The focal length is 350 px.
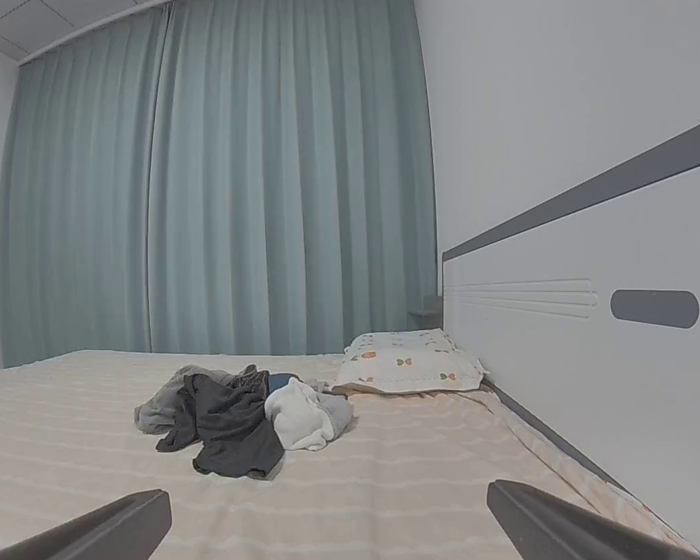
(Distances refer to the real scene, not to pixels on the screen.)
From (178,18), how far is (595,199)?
2.820m

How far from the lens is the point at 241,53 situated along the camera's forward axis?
1970 mm

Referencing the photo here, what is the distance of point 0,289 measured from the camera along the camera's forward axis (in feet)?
6.592

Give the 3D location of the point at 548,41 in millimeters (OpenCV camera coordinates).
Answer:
(385, -463, 557)

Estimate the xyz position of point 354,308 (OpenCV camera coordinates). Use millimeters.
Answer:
(27, 158, 1916)

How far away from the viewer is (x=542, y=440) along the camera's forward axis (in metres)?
0.549

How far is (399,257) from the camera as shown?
1.935m

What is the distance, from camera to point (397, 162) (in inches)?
75.84

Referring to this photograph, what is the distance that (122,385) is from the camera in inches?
38.66

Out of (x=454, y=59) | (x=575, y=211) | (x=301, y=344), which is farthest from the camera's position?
(x=301, y=344)

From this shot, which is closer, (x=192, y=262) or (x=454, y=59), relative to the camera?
(x=454, y=59)

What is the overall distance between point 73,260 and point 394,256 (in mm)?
2127

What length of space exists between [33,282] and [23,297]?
180 millimetres

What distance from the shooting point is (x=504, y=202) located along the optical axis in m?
0.881

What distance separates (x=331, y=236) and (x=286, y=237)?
0.248 m

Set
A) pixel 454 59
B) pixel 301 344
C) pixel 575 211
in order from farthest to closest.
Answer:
pixel 301 344, pixel 454 59, pixel 575 211

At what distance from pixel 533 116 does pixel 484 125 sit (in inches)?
13.41

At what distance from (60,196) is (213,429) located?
8.035 ft

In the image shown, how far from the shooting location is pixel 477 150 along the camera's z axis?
110.4 cm

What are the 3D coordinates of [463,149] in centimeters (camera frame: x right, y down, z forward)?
(42.9, -49.6, 126.7)

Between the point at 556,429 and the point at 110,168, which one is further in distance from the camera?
the point at 110,168

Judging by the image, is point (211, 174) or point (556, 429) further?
point (211, 174)

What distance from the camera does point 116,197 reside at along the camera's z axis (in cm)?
195.5
